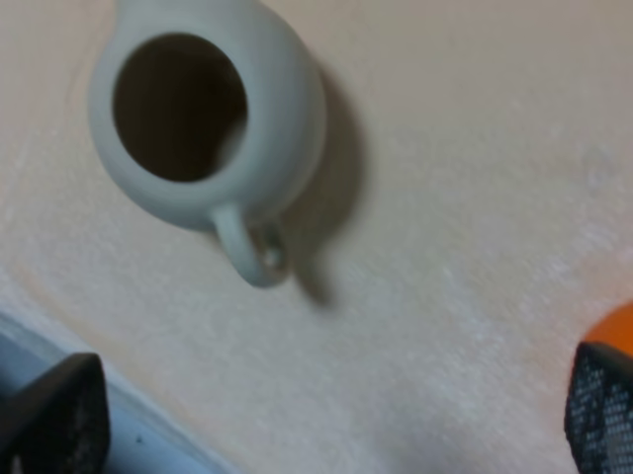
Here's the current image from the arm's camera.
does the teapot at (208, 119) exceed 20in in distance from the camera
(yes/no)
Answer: No.
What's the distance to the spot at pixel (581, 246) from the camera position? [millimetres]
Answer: Somewhere near 242mm.
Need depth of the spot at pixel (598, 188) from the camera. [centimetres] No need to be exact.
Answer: Approximately 24cm.
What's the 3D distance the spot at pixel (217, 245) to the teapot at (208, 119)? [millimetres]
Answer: Close to 55mm.
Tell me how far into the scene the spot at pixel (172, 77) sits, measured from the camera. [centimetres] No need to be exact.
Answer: Close to 23cm.
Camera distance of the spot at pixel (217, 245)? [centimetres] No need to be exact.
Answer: It's roughly 27cm from the lens.
